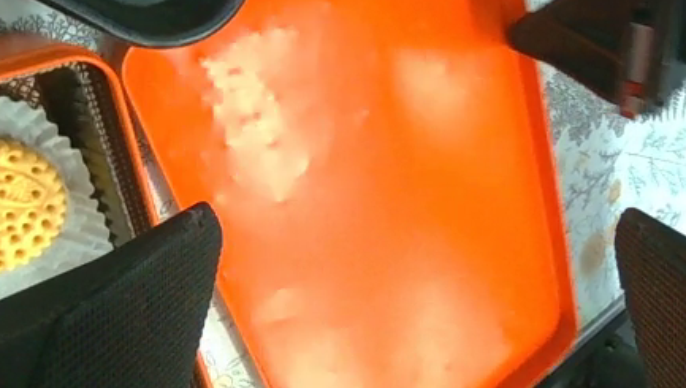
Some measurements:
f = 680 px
Q1. Can you tell how far the point at (414, 68) is from the camera in cm? Reply in plain English.
A1. The depth is 36.2 cm.

Q2. hey which is further back, the point at (41, 130) or the point at (282, 344)
Reply in plain English.
A2. I'd go with the point at (282, 344).

Q3. What's the camera depth reading for the point at (558, 49) in cm? Reply in plain English.
A3. About 33.8 cm from the camera.

Q4. Work out how far the point at (45, 13) is from the camera's viewpoint. Give it in cm. Reply in plain English.
A4. 25.8 cm from the camera.

Q5. Depth-wise, which is further back, the point at (159, 365) or the point at (72, 102)? Reply in plain English.
A5. The more distant is the point at (72, 102).

